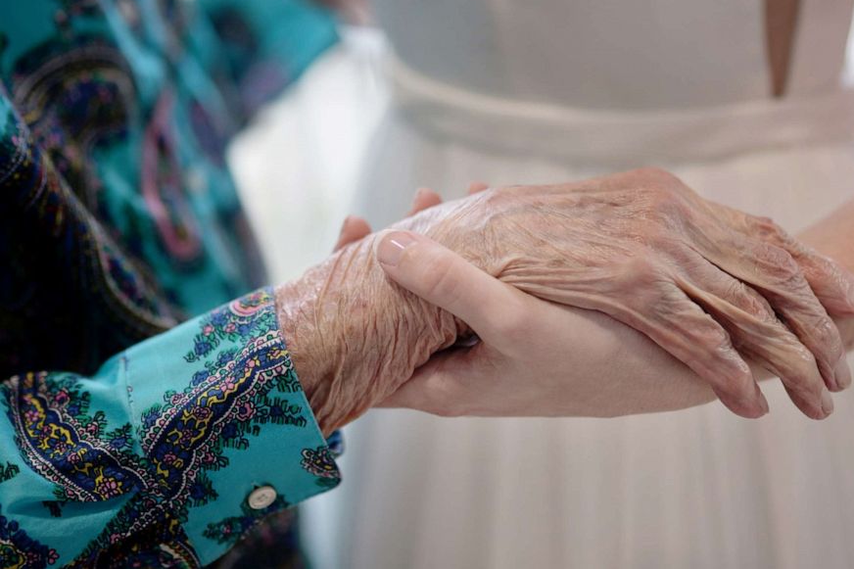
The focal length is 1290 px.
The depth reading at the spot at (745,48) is 61 centimeters.
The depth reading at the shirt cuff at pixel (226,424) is 51 centimeters.
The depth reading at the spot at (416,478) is 63 centimeters.
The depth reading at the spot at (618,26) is 60 centimeters.
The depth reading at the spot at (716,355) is 50 centimeters.
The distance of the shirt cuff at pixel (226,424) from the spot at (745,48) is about 30 centimeters.
